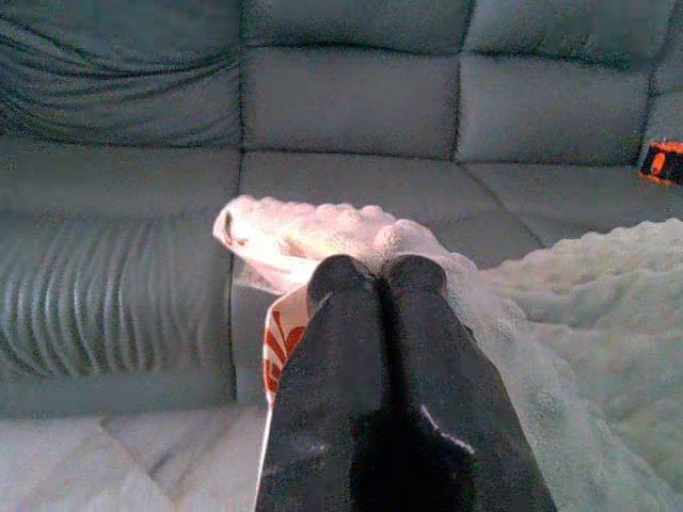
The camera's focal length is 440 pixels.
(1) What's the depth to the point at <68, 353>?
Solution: Roughly 64.8 cm.
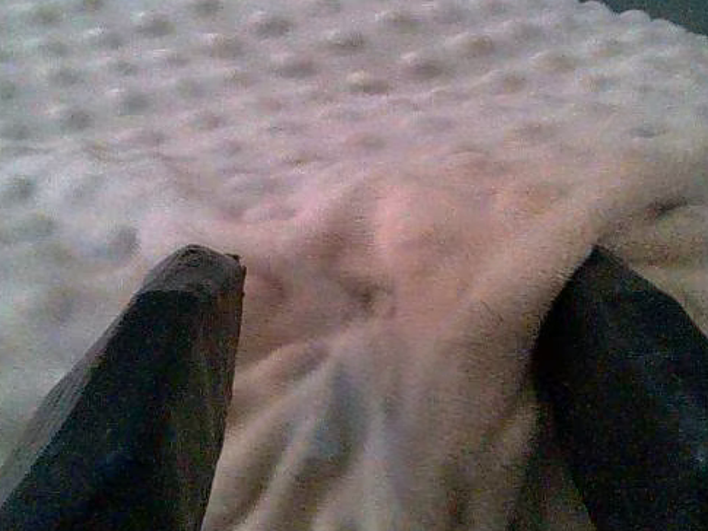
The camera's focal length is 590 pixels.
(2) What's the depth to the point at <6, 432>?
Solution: Roughly 9.9 cm.
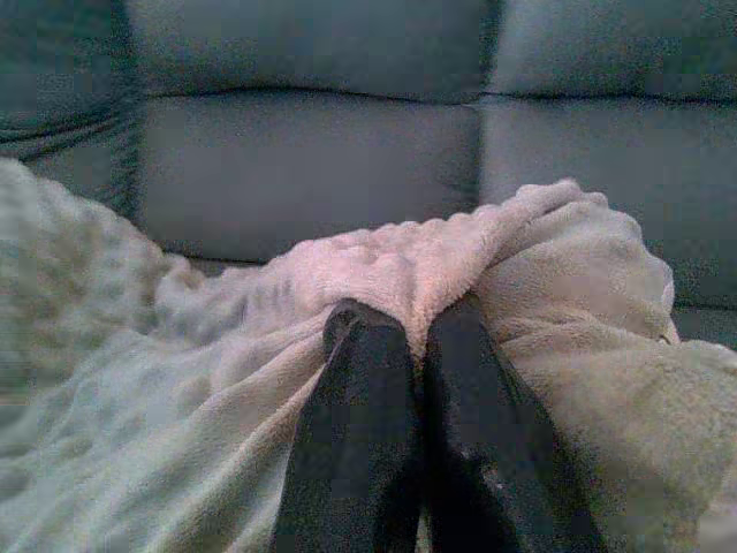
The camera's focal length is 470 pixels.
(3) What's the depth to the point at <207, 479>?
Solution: Roughly 8.8 cm.
